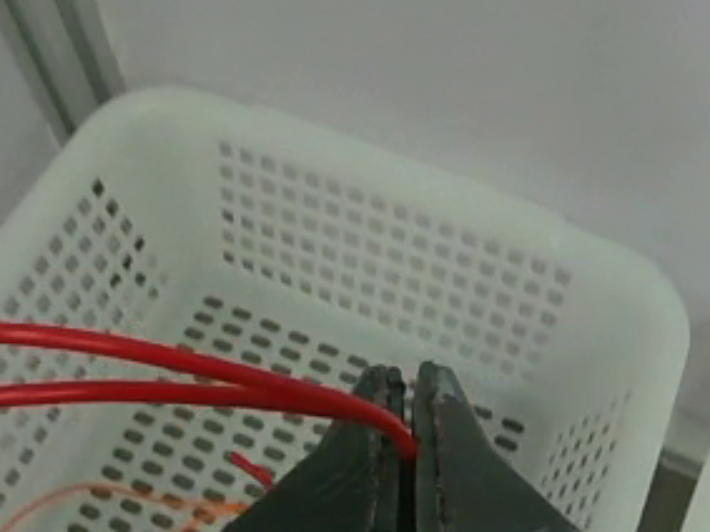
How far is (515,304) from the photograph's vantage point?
420 millimetres

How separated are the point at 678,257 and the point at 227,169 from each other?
0.198 meters

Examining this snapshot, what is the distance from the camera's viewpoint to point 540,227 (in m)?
0.389

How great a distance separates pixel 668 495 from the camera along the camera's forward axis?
1.432ft

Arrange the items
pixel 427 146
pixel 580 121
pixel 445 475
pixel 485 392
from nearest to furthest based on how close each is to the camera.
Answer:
pixel 445 475, pixel 580 121, pixel 427 146, pixel 485 392

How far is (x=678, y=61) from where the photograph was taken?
298 mm

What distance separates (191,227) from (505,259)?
15.7cm

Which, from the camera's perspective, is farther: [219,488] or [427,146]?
[219,488]

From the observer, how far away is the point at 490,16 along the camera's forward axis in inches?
12.65

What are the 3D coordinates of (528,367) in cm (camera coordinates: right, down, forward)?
(7.9, 4.6, 44.4)

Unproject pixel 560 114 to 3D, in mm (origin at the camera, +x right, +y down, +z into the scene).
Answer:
(73, -54, 344)

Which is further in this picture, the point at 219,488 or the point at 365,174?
the point at 219,488

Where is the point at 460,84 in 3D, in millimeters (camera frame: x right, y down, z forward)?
(39, -66, 358)

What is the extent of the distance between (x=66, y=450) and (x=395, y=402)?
0.353 metres

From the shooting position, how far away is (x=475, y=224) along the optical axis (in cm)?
39.8

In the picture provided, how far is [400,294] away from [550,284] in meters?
0.078

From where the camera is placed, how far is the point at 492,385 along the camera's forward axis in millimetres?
460

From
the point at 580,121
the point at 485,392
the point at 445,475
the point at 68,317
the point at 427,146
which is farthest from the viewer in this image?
the point at 485,392

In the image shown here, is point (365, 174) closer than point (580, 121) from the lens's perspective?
No

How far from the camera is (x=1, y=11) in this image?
410 millimetres

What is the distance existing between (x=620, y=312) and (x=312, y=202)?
0.141m

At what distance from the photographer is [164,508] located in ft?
1.449

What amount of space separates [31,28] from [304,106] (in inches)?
4.70
